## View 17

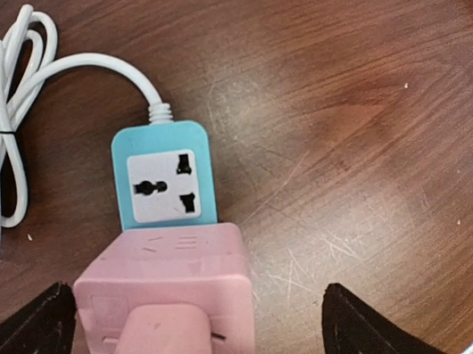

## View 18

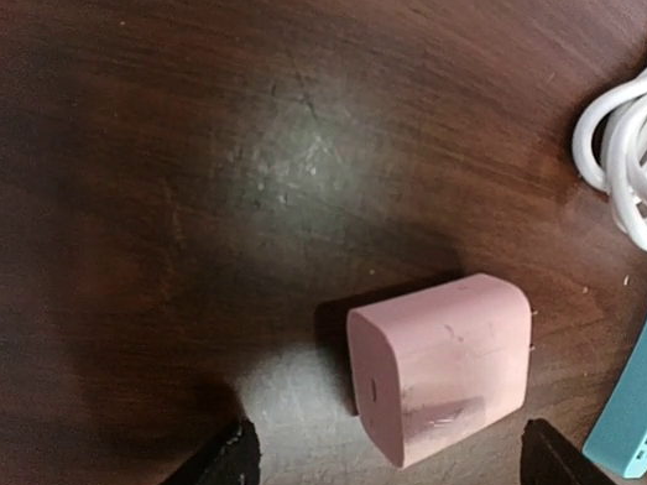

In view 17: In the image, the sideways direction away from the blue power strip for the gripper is right.
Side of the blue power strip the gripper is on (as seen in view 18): left
